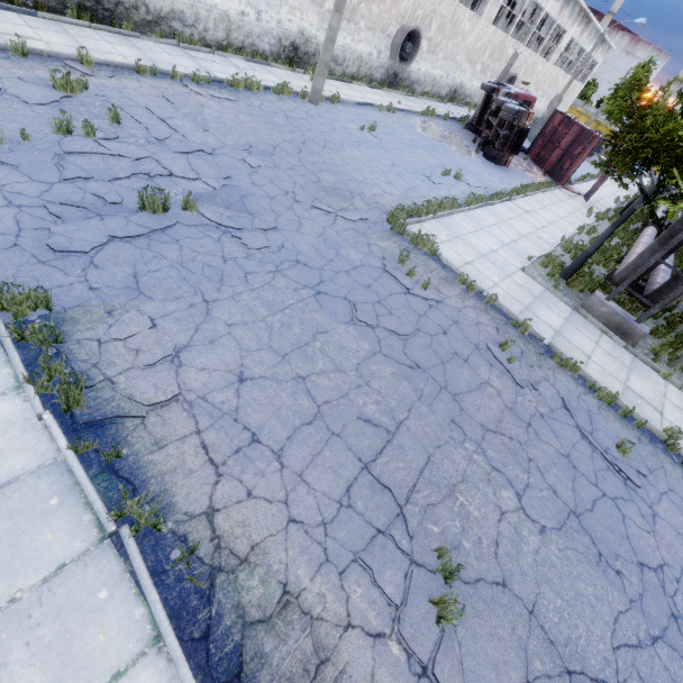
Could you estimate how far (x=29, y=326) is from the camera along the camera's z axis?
4.23m

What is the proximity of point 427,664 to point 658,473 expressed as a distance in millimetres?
6407

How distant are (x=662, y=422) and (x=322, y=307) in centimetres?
841

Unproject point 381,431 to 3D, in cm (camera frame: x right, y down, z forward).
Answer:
(60, 135, 535)

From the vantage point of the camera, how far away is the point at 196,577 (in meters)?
3.27

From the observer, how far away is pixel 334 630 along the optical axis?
11.7 ft

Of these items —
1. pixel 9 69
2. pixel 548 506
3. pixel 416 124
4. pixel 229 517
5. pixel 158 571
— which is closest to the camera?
pixel 158 571

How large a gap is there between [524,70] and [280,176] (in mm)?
39421

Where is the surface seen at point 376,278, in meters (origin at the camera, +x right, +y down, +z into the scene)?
(0.80, -1.43, 8.11)

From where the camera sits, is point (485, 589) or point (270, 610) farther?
point (485, 589)

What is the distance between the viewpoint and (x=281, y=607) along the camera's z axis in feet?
11.6

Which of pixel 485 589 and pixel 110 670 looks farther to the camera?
pixel 485 589

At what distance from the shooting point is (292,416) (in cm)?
500

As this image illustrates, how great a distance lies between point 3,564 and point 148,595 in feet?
4.03

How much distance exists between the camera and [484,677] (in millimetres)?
3750

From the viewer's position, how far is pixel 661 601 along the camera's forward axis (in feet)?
16.8

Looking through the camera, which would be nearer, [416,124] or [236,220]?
[236,220]

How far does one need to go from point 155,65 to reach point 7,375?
12.5 meters

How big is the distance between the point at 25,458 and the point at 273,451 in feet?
8.17

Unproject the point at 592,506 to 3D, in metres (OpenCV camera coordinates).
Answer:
(4.12, 2.70, 5.86)

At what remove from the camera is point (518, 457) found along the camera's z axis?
599 cm

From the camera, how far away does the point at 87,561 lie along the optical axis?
327 centimetres

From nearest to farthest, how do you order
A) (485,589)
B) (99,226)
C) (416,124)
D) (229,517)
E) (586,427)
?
(229,517)
(485,589)
(99,226)
(586,427)
(416,124)
